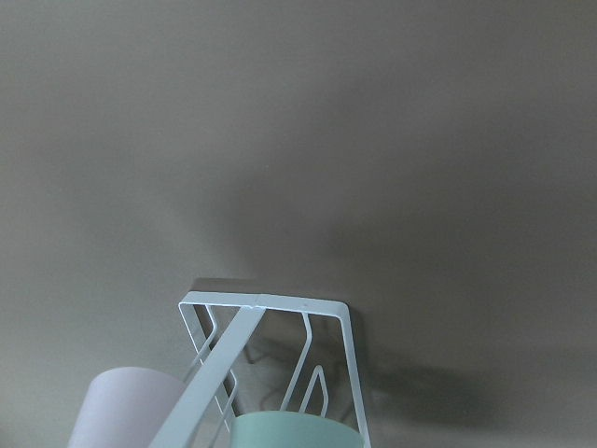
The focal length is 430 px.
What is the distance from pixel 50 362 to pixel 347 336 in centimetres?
37.3

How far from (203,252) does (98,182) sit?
0.094m

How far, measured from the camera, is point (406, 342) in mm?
295

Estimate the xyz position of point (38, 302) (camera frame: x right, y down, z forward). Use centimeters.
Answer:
(-26.1, 7.6, 43.3)

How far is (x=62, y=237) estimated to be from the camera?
368mm

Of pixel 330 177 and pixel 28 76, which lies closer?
pixel 330 177

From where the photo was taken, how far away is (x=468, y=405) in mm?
304

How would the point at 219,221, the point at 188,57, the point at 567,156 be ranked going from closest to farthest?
the point at 567,156 → the point at 188,57 → the point at 219,221

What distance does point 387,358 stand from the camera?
1.014ft

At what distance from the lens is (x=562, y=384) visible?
0.879 feet

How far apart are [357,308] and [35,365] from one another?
0.417 meters

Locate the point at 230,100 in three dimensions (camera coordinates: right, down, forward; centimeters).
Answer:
(-3.9, -7.3, 25.2)

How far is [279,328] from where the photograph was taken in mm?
332

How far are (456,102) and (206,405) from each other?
0.205 meters

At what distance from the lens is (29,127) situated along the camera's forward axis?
0.317 m

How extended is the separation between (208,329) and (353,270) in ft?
0.482

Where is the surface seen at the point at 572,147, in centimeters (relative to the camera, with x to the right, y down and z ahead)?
(12.8, -3.7, 20.2)

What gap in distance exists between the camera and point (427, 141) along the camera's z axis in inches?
8.83

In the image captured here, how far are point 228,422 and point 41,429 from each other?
1.180 ft

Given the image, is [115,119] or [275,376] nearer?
[115,119]

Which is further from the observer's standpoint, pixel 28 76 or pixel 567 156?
pixel 28 76

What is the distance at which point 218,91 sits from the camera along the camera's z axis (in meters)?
0.251

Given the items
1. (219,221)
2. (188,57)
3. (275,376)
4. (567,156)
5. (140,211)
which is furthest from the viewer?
(275,376)
